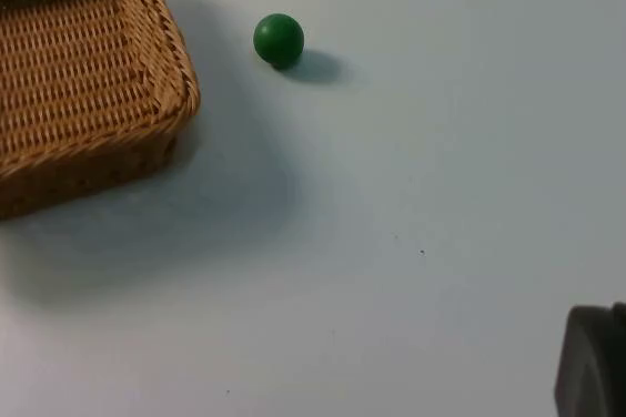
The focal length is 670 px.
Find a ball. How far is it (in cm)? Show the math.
Location: (278, 33)
Opposite edges: (258, 25), (300, 54)
Size in the image = sqrt((300 - 258)^2 + (54 - 25)^2) = 51 px
Actual size: about 4.2 cm
Depth = focal length * actual size / size in the image = 670 * 4.2 / 51 = 55.2 cm
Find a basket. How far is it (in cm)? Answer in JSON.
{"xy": [100, 92], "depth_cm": 54.8}
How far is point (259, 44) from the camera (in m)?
0.570
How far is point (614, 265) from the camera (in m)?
0.458
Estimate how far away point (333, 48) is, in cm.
60.7
